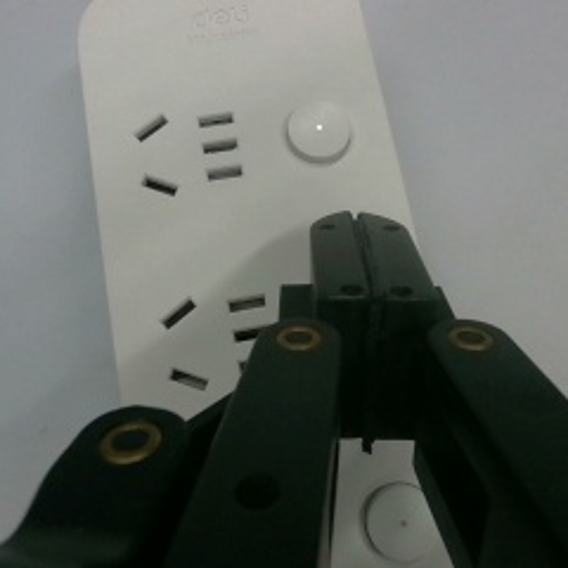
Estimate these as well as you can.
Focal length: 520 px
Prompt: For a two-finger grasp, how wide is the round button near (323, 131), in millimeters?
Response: Probably around 15 millimeters.

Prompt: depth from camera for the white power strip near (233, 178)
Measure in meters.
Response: Maybe 0.117 meters.

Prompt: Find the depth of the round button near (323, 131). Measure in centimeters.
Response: Maybe 11.9 centimeters.

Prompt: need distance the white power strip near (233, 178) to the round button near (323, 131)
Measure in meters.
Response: Around 0.024 meters, point to point.

